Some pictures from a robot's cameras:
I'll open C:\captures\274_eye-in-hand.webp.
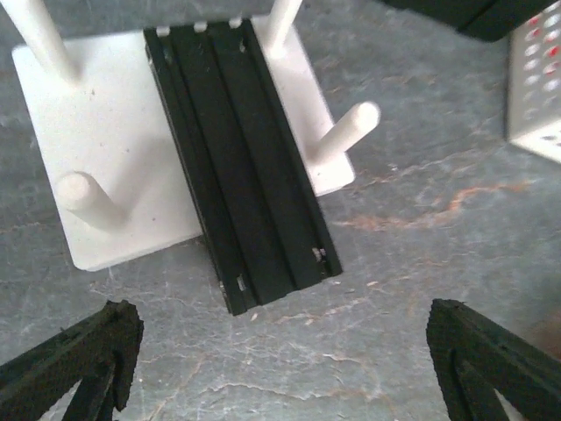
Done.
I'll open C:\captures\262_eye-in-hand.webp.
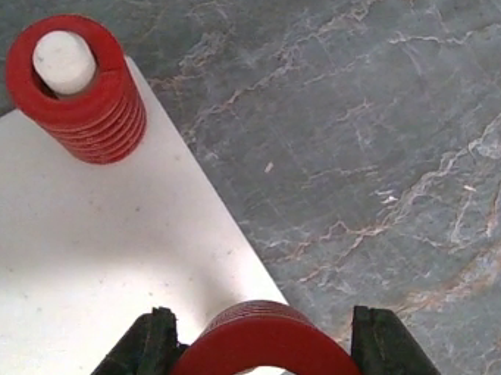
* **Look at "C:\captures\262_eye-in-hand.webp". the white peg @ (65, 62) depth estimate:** 0.138m.
